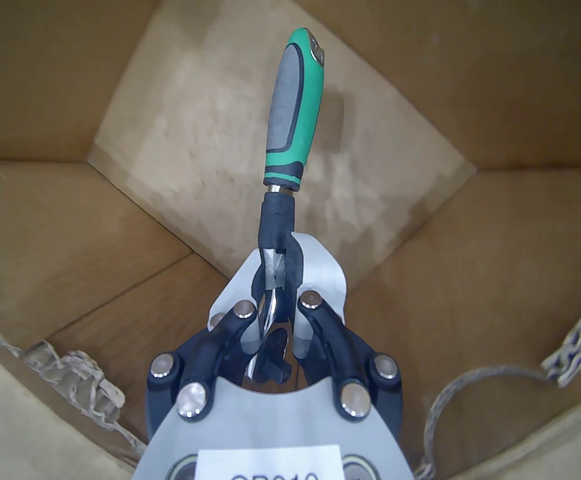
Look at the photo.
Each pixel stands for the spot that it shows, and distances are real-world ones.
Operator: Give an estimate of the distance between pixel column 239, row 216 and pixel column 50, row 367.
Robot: 15.4 centimeters
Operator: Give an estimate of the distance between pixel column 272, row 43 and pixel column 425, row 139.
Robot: 14.4 centimeters
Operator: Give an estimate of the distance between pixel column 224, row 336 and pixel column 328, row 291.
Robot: 4.3 centimeters
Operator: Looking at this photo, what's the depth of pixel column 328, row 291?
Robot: 9.0 centimeters
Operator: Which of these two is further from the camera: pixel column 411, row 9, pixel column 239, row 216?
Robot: Pixel column 239, row 216
